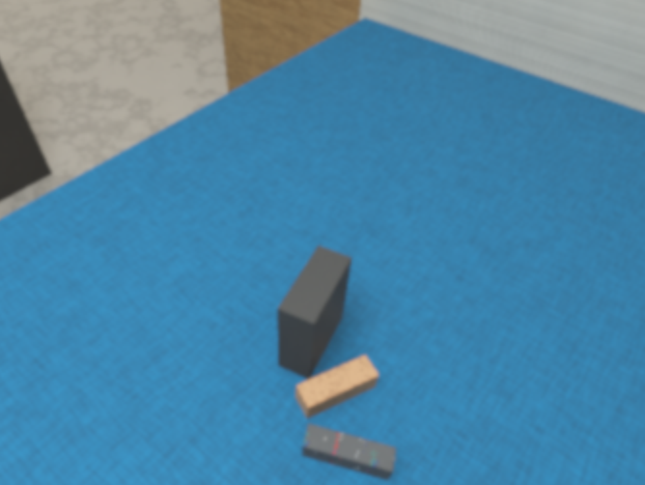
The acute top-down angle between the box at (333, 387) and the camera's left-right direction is 28 deg.
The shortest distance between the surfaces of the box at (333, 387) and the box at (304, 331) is 0.9 centimetres.
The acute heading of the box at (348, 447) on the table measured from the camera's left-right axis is 13 deg.
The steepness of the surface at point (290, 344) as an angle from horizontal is 90 deg.
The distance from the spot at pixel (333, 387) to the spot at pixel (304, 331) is 5.8 centimetres.
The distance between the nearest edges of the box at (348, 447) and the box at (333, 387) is 1.2 centimetres.
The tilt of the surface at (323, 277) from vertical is 90 deg.
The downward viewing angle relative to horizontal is 46 deg.
